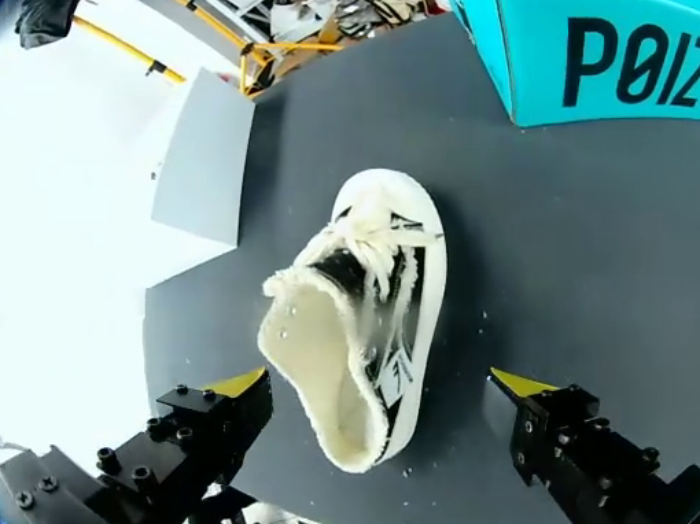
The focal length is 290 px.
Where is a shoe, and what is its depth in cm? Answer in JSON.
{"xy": [358, 310], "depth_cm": 15.5}
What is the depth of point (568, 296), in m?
0.20
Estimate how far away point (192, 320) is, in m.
0.40
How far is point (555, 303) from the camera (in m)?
0.20
